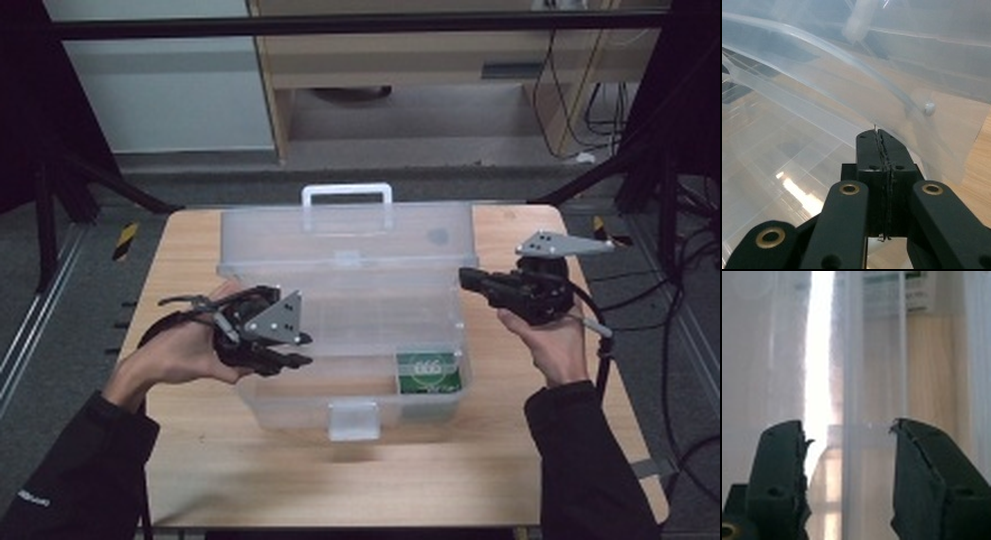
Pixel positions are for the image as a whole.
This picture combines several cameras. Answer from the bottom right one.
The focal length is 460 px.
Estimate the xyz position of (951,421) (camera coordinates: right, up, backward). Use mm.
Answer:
(52, -9, -266)

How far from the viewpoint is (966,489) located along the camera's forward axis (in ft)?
0.264

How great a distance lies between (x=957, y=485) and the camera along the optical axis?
81 mm

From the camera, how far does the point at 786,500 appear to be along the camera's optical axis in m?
0.076

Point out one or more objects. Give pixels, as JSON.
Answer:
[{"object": "box", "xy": [844, 338]}]

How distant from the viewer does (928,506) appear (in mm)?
86

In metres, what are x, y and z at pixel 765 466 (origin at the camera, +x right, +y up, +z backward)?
(-0.018, -0.012, -0.089)

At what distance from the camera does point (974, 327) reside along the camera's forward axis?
0.595 feet

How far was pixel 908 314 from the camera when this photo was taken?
0.945ft

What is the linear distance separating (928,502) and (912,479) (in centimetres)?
1.1

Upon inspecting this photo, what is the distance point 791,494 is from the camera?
77 mm

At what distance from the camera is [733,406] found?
27.2 cm
